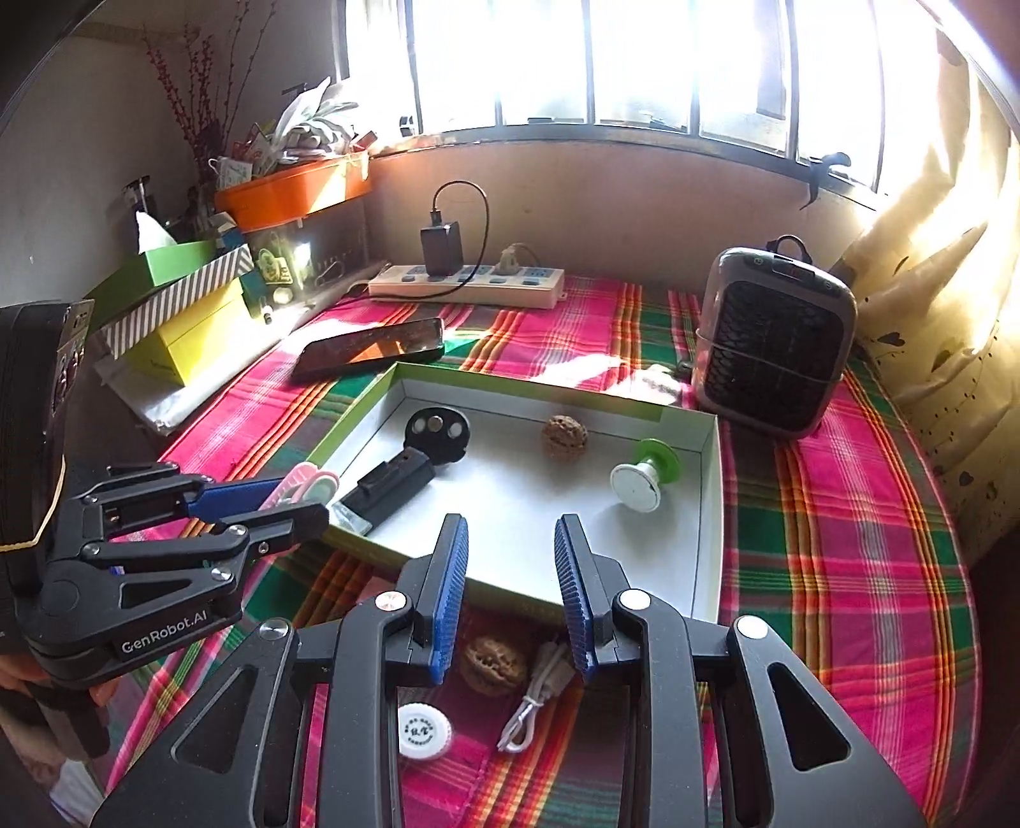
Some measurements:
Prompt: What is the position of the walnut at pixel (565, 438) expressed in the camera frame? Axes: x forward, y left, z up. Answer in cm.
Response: (24.3, -3.6, -0.7)

